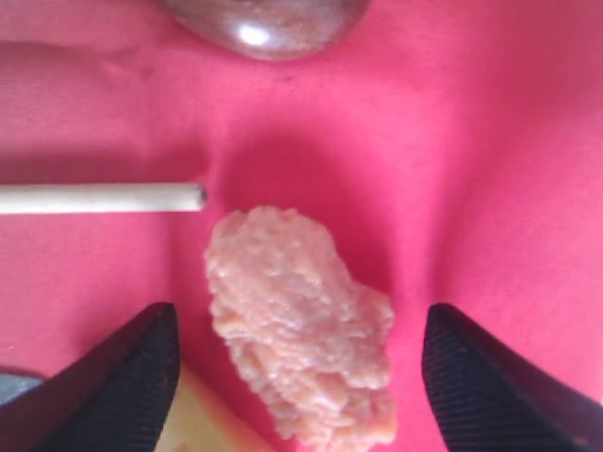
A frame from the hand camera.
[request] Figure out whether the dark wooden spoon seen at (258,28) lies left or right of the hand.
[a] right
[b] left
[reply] b
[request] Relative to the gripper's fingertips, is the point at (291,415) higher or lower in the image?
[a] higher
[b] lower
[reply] b
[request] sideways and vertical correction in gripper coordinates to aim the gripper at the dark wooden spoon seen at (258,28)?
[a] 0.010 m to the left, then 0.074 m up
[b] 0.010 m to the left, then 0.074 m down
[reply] a
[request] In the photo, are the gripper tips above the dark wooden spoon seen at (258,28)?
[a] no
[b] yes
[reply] a
